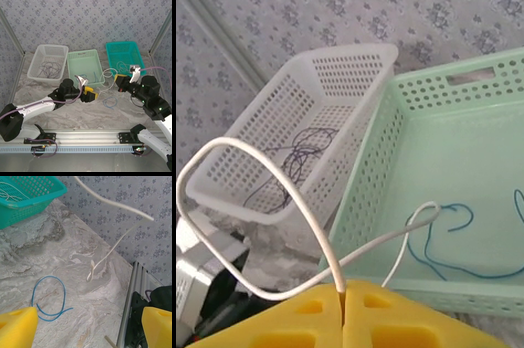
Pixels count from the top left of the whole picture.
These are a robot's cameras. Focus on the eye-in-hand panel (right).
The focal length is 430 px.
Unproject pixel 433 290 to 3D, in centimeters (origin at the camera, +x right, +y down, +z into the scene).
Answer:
(7.6, 10.5, 40.1)

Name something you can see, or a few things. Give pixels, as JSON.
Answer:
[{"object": "white cable", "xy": [239, 147]}]

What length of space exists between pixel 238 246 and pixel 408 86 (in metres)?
0.46

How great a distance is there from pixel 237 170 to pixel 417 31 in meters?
0.39

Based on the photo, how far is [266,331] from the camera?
73 mm

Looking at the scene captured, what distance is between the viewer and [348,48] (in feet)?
2.39

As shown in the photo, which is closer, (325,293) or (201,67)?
(325,293)

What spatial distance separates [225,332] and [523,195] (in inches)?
19.34

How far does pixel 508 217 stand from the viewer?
503 mm

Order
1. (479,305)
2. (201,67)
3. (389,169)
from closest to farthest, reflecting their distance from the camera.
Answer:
(479,305), (389,169), (201,67)

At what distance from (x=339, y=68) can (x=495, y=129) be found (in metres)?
0.31

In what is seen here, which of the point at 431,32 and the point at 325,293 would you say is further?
the point at 431,32

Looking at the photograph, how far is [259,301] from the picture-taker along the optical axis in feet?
0.99

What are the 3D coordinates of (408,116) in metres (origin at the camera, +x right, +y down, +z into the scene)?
(0.093, -0.092, 0.684)

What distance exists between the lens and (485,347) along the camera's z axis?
6.7cm

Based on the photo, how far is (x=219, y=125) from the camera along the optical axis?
95.1cm

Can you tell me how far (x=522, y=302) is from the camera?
396 mm

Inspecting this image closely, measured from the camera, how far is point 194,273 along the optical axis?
22.8 centimetres
